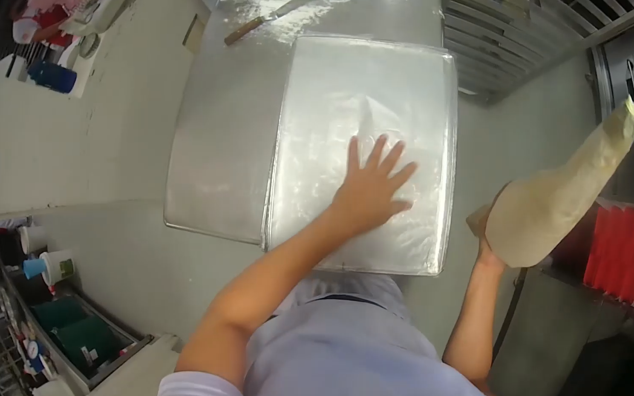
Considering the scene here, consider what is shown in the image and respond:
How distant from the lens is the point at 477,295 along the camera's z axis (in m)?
0.35

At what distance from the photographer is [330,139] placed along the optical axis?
0.47 meters

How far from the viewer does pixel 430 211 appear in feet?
1.47

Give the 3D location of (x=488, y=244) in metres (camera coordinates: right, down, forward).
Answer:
(0.274, 0.074, 0.353)

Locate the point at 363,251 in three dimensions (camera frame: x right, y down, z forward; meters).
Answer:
(0.084, 0.098, 0.469)

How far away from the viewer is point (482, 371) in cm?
29.7

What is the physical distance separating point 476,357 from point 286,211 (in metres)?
0.42

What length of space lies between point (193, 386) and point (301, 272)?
0.22m

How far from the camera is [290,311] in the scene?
0.40 metres

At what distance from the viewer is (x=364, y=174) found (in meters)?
0.43

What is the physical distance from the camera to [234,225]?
655 mm

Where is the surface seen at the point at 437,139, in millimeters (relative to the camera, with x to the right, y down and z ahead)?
(222, -113, 447)

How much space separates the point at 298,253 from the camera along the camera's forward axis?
36.4cm

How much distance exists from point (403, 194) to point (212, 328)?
374 millimetres

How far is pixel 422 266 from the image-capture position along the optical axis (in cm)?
44.8
